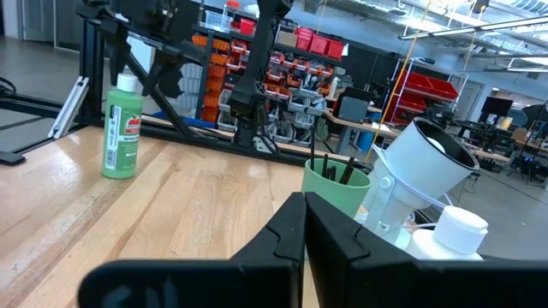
From the viewpoint of this photo, the spot at column 402, row 16 is 461cm away.
Measured from the camera, the spot at column 351, row 61 is 468cm away.
The camera sees the spot at column 317, row 93 at a depth of 217cm.
The actual distance between the spot at column 351, row 61 and the spot at column 479, row 32 is close to 214cm.
From the viewpoint of this photo, the spot at column 461, row 80 is 479cm away.
The Euclidean distance from the spot at column 242, row 32 to the spot at column 317, row 93 measures 78cm.
Of the two, the spot at column 242, row 32 and the spot at column 340, row 230, the one nearest the camera is the spot at column 340, row 230.
